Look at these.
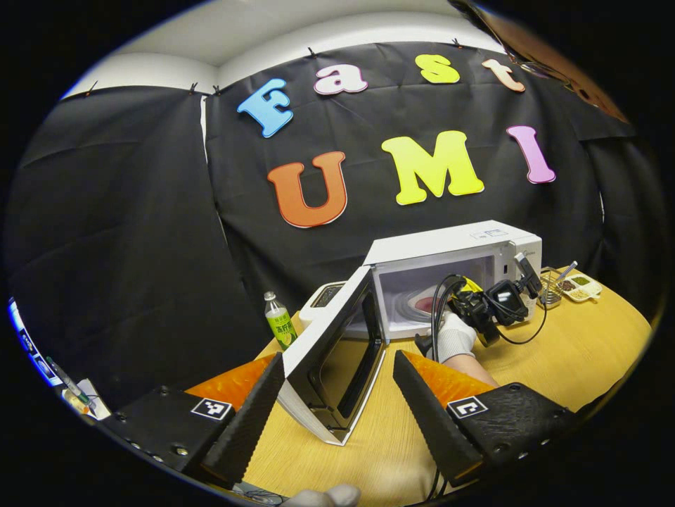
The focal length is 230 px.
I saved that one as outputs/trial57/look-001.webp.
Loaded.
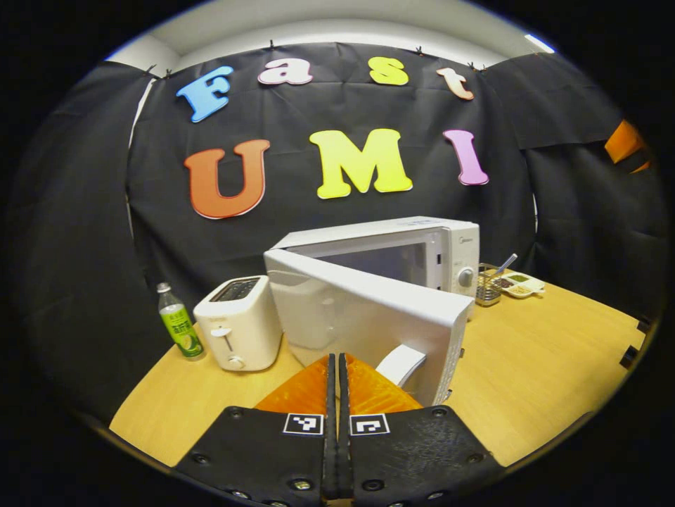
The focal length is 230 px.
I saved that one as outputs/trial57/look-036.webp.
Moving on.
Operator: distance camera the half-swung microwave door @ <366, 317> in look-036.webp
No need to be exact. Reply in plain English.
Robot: Seen from the camera, the half-swung microwave door @ <366, 317> in look-036.webp lies at a depth of 0.15 metres.
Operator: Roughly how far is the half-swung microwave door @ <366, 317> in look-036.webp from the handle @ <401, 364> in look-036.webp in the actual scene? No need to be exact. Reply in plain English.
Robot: A straight line from the half-swung microwave door @ <366, 317> in look-036.webp to the handle @ <401, 364> in look-036.webp would be 0.05 metres long.
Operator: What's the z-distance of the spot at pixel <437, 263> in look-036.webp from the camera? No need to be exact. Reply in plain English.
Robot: The distance from the camera to the spot at pixel <437, 263> in look-036.webp is 0.39 metres.
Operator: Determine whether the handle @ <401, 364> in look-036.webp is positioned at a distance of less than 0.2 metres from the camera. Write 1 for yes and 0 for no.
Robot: 1
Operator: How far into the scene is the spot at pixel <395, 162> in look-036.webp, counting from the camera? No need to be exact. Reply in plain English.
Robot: Along the camera's viewing axis, the spot at pixel <395, 162> in look-036.webp is 0.72 metres out.
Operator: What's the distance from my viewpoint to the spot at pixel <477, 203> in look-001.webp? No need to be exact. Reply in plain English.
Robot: The camera sees the spot at pixel <477, 203> in look-001.webp at a depth of 0.66 metres.
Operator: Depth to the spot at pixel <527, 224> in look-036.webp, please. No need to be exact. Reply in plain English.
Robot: The spot at pixel <527, 224> in look-036.webp appears at a camera distance of 0.71 metres.
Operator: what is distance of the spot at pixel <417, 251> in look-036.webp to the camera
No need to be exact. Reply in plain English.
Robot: The distance between the camera and the spot at pixel <417, 251> in look-036.webp comes out to 0.42 metres.
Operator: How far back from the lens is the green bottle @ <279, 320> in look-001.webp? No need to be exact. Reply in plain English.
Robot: Seen from the camera, the green bottle @ <279, 320> in look-001.webp lies at a depth of 0.50 metres.
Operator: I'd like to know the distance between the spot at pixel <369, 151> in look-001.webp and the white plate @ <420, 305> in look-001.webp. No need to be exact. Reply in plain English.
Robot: The Euclidean distance from the spot at pixel <369, 151> in look-001.webp to the white plate @ <420, 305> in look-001.webp measures 0.60 metres.
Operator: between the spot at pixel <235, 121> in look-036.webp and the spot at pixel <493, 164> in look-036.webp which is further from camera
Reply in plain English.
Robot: Comparing how far the spot at pixel <235, 121> in look-036.webp and the spot at pixel <493, 164> in look-036.webp are from the camera, the farther is the spot at pixel <493, 164> in look-036.webp.
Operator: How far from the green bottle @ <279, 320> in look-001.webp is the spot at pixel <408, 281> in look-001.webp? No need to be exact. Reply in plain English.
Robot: The actual distance between the spot at pixel <408, 281> in look-001.webp and the green bottle @ <279, 320> in look-001.webp is close to 0.37 metres.
